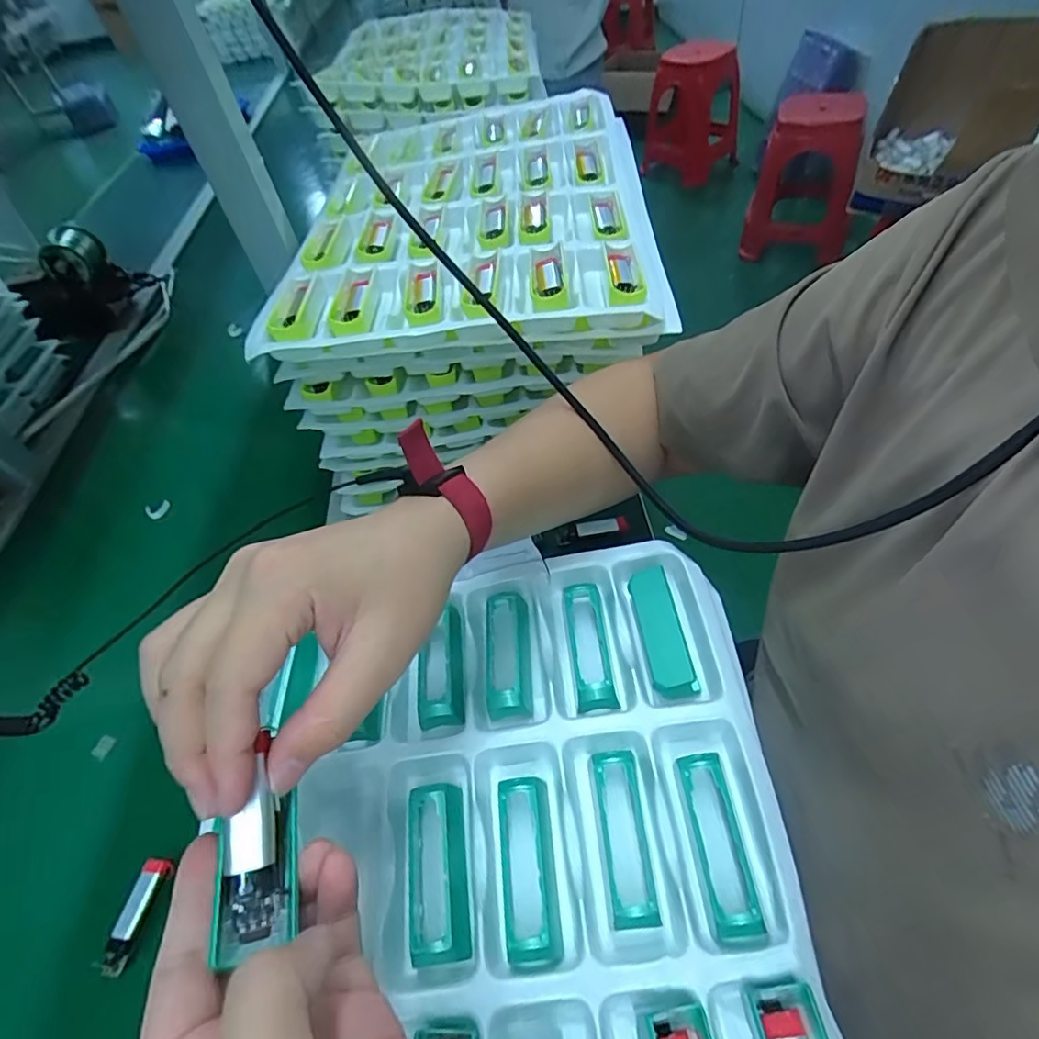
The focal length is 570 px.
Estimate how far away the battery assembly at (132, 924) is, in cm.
39.6
